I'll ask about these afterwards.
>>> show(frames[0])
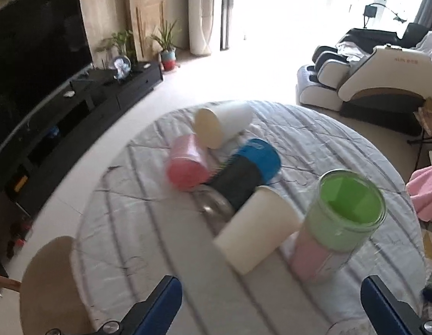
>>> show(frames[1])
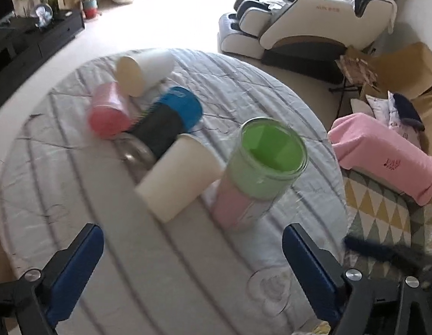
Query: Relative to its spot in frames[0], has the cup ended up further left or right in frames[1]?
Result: left
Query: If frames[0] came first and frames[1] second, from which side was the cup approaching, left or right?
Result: right
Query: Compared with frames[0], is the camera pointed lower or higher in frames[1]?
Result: lower
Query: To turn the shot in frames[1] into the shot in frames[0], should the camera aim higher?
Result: yes
